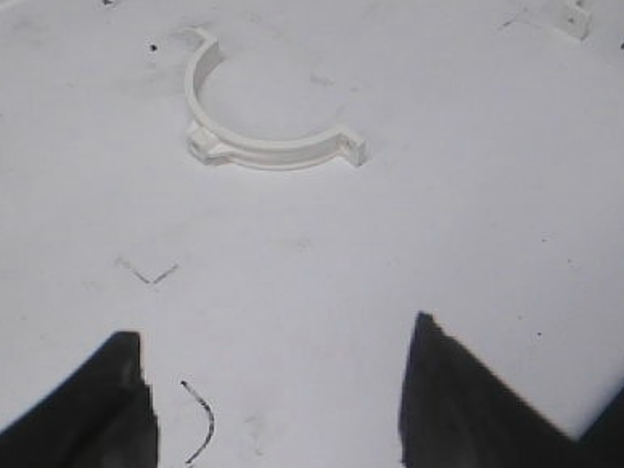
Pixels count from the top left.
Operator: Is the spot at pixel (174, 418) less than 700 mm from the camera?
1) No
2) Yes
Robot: 2)
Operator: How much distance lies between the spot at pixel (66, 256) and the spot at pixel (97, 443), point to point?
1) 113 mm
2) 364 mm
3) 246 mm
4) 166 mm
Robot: 2)
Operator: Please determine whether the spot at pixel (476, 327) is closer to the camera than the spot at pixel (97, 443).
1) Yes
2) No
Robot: 2)
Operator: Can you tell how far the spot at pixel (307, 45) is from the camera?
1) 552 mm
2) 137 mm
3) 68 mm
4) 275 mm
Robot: 1)
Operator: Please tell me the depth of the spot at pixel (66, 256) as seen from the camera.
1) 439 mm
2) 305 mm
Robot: 1)
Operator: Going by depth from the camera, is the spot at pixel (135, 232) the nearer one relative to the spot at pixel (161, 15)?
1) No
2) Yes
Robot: 2)
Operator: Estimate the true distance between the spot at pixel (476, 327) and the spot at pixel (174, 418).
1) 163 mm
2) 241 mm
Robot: 1)
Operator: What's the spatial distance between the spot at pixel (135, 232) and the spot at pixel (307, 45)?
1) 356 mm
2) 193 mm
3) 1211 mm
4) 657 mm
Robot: 2)
